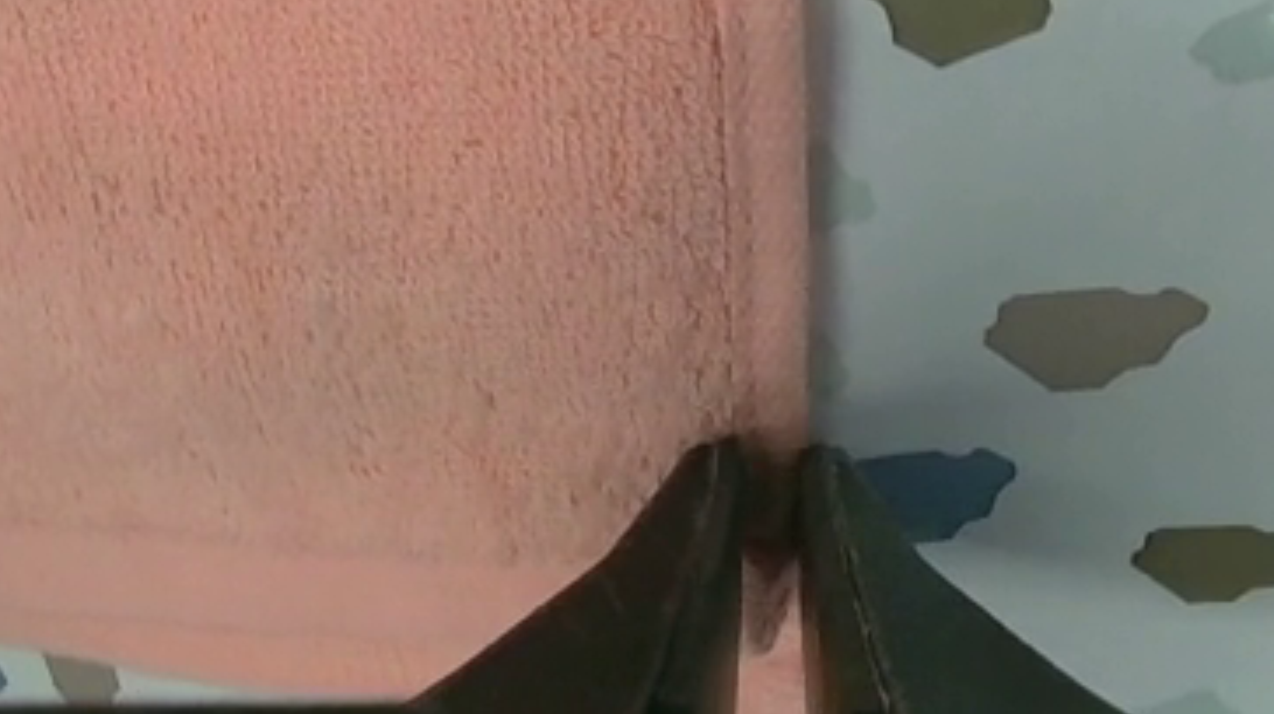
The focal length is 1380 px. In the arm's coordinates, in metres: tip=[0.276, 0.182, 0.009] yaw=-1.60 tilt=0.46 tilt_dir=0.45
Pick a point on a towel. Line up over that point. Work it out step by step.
Towel: at (218, 208)
Going straight down, the gripper lands at: (767, 481)
Gap right in the picture ≈ -0.061 m
Gap up in the picture ≈ 0.027 m
Picture right, in the arm's axes = (cos(yaw), sin(yaw)) = (cos(-1.60), sin(-1.60)) = (-0.029, -1.000)
Picture up, in the arm's axes = (-sin(yaw), cos(yaw)) = (1.000, -0.029)
Move = gap right × picture right + gap up × picture up = -0.061 × (-0.029, -1.000) + 0.027 × (1.000, -0.029) = (0.029, 0.060) m
New position = tip + move = (0.276, 0.182) + (0.029, 0.060) = (0.305, 0.242) m
Distance to move = √(0.029² + 0.060²) = 0.067 m
Lined up already (within 0.02 m)? 0.067 ≥ 0.02, so no
